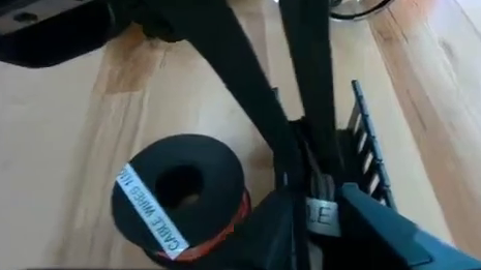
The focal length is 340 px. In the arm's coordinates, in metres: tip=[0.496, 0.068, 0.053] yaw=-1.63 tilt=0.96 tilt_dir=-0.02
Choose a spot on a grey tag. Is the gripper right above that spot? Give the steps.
Grey tag: at (317, 215)
Spot straight below the gripper: (323, 202)
Error right in the picture: about -0.002 m
Error up in the picture: about -0.006 m
Picture right, in the arm's axes = (cos(yaw), sin(yaw)) = (cos(-1.63), sin(-1.63)) = (-0.059, -0.998)
Picture up, in the arm's axes = (-sin(yaw), cos(yaw)) = (0.998, -0.059)
Move = error right * picture right + error up * picture up = -0.002 * (-0.059, -0.998) + (-0.006) * (0.998, -0.059) = (-0.006, 0.002) m
Goal = tip + move = (0.496, 0.068) + (-0.006, 0.002) = (0.490, 0.070) m
Length of the move = sqrt((-0.006)^2 + 0.002^2) = 0.006 m
Lined up (within 0.02 m)? 0.006 < 0.02, so yes
